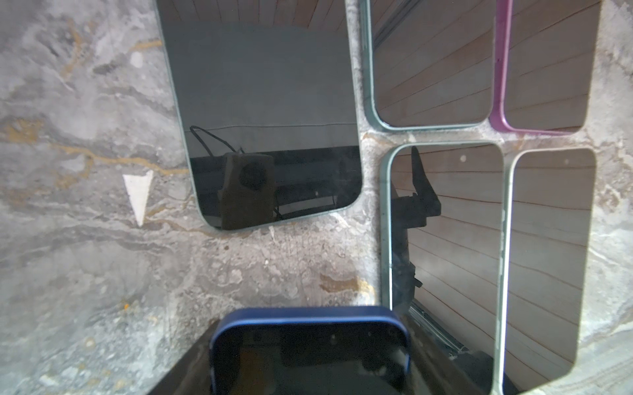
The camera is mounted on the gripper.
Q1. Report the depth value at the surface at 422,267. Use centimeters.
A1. The depth is 10.7 centimeters.

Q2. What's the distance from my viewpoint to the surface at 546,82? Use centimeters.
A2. The depth is 11.8 centimeters.

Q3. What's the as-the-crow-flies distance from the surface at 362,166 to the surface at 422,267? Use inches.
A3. Approximately 2.2 inches.

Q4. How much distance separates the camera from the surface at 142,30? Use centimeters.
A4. Estimated at 7.5 centimeters.

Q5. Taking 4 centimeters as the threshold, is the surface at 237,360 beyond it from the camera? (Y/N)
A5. Y

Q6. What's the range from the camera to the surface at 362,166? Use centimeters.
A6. The depth is 10.0 centimeters.

